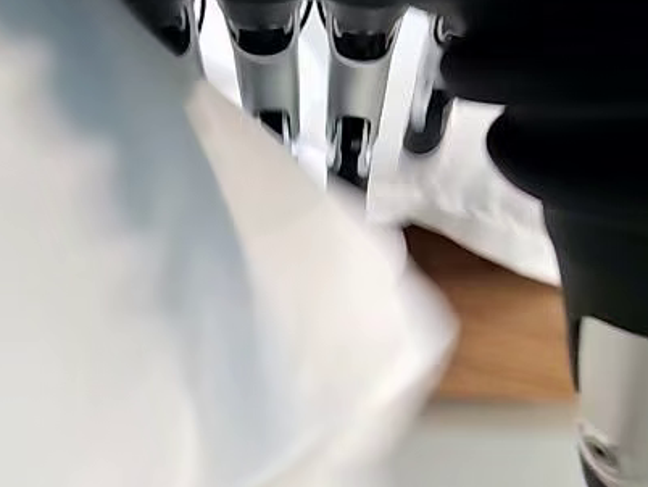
What distance separates point <257, 178> from point <197, 147> (meters)? Leave out the unit.
0.018

What distance separates point <57, 213> from point <39, 62> (meters)? Leave out the unit.
0.035

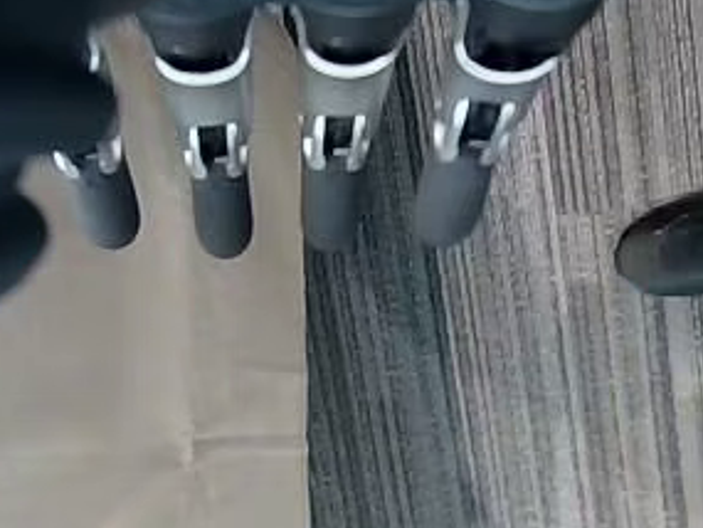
What distance separates point <16, 489> from point <319, 114> (meters)? Leave out the unit.
0.261

What distance separates point <25, 265> from point <492, 247> (meters)? Leave out the unit.
0.607

